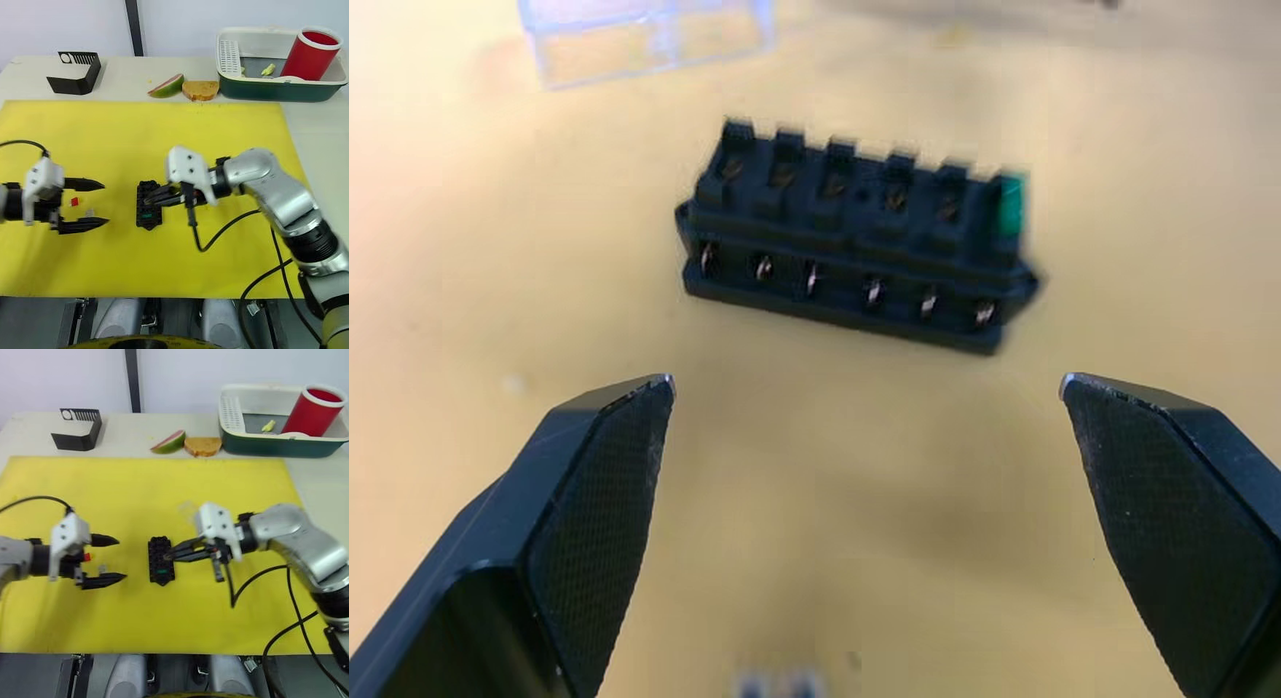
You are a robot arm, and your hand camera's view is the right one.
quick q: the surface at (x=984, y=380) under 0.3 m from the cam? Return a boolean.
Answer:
True
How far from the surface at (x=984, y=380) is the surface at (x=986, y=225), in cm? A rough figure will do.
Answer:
4 cm.
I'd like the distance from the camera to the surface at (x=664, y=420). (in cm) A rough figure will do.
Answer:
10 cm.
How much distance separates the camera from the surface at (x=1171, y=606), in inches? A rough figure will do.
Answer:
3 in.
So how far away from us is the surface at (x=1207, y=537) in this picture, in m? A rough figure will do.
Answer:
0.07 m.
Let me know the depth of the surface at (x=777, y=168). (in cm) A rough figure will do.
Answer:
16 cm.
